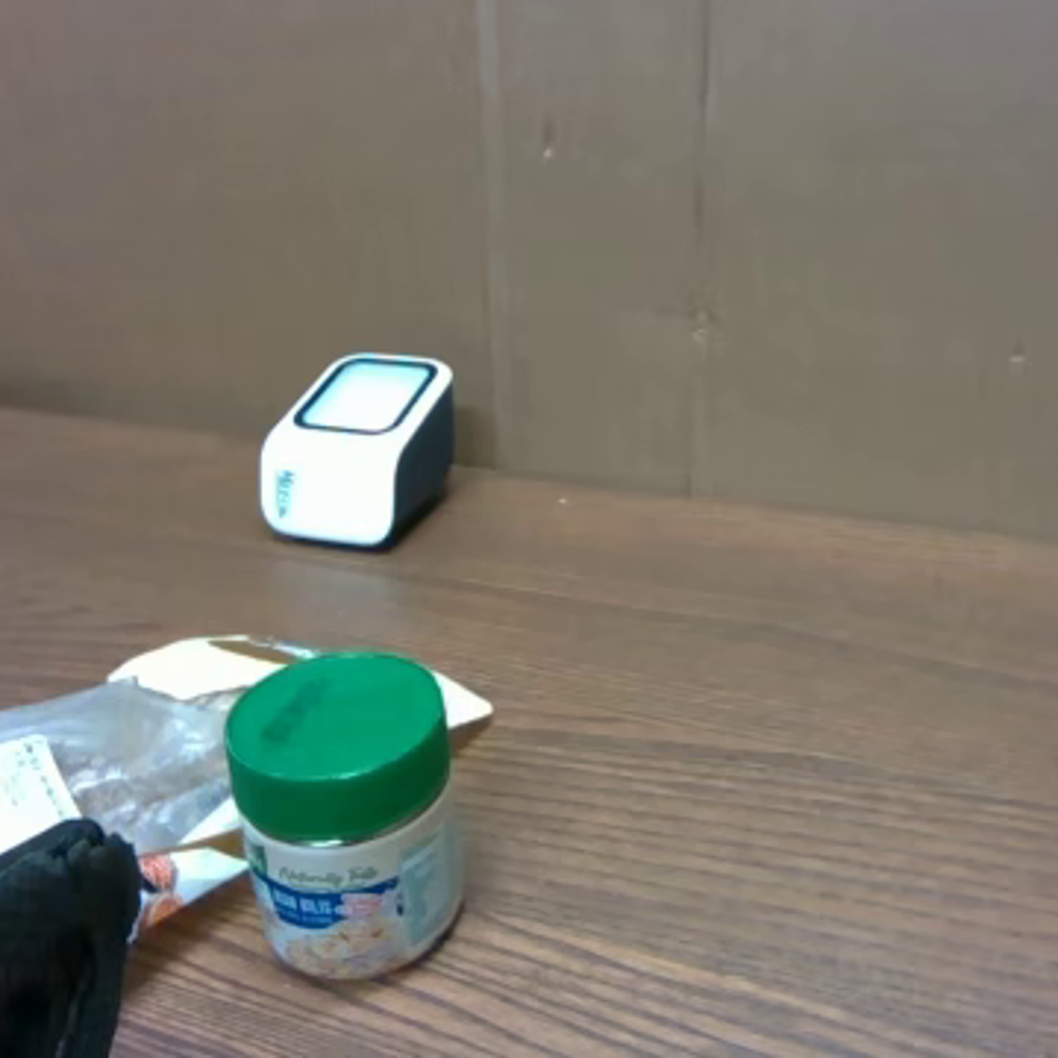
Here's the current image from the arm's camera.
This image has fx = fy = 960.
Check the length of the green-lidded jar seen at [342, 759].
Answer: Judging from the image, the green-lidded jar seen at [342, 759] is about 0.102 meters long.
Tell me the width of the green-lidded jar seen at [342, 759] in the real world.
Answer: The width across the green-lidded jar seen at [342, 759] works out to 0.060 meters.
